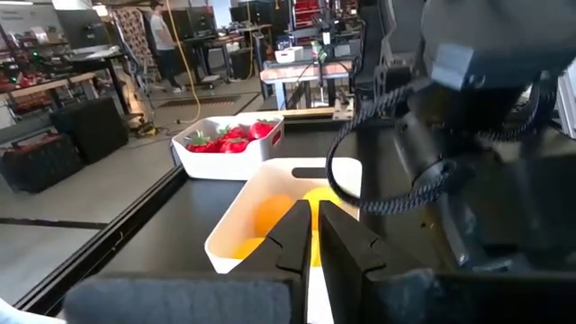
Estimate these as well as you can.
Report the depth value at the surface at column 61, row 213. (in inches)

Looks like 88.8 in.

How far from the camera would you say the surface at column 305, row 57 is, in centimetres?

It's 186.9 cm away.

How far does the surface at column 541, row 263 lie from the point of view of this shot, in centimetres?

About 13.7 cm from the camera.

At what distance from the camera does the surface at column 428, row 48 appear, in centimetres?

Maybe 14.2 cm.

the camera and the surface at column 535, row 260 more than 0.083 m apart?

yes

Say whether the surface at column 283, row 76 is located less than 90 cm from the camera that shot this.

no

